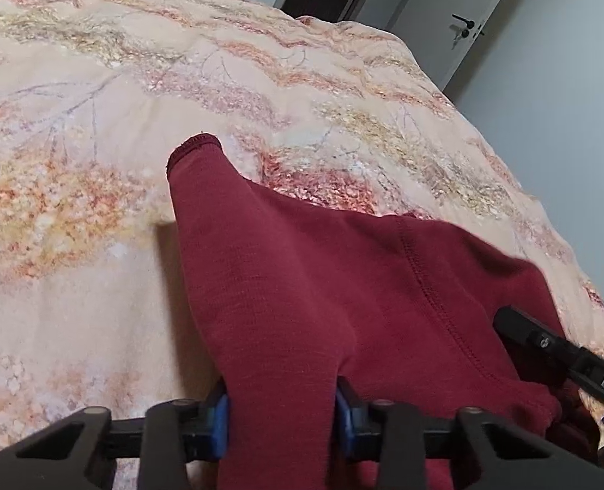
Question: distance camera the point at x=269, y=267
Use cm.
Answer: It's about 15.6 centimeters away.

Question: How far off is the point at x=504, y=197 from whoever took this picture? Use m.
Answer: The point at x=504, y=197 sits about 0.594 meters away.

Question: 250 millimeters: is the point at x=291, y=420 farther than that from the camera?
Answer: no

